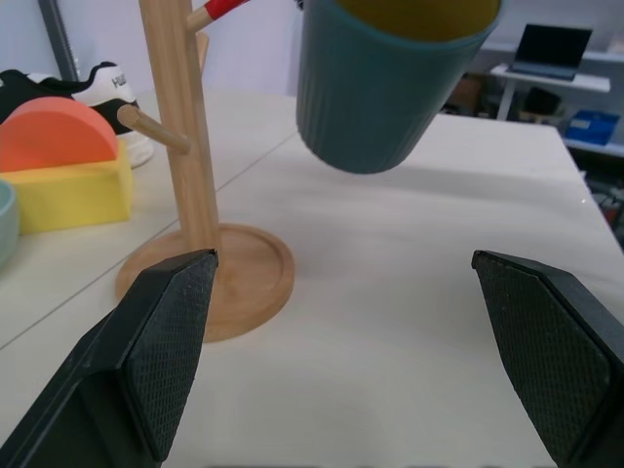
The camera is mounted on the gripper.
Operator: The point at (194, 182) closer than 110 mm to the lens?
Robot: No.
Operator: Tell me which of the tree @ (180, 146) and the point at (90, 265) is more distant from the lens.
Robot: point at (90, 265)
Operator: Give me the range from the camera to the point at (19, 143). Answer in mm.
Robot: 342
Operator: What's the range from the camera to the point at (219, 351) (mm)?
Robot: 239
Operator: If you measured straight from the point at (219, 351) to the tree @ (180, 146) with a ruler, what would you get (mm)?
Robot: 126
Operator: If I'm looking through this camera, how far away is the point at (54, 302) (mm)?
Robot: 273
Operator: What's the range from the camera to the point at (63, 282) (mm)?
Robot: 292
